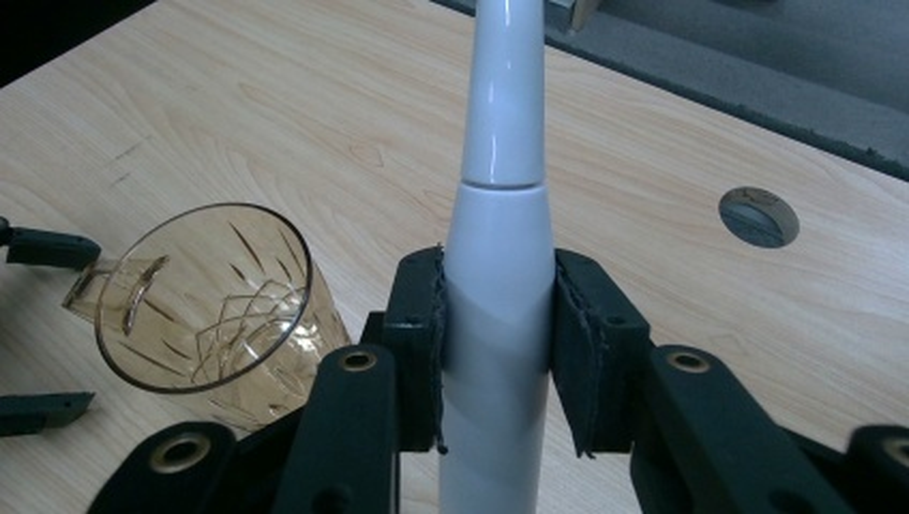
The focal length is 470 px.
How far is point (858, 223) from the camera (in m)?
0.301
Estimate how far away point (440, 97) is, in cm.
36.8
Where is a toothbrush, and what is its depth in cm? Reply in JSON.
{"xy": [498, 266], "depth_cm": 8.5}
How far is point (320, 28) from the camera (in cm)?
41.7
